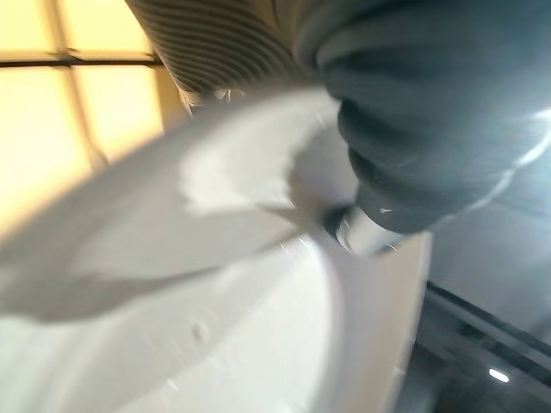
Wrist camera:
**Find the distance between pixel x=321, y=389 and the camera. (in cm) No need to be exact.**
I'd say 18 centimeters.

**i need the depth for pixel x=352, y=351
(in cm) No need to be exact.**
That's 20 centimeters.

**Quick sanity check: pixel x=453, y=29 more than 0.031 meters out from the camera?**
Yes.

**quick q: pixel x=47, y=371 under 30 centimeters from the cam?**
Yes.

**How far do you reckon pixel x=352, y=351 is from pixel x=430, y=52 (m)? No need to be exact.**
Just about 0.19 meters.

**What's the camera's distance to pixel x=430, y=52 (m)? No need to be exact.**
0.08 meters.

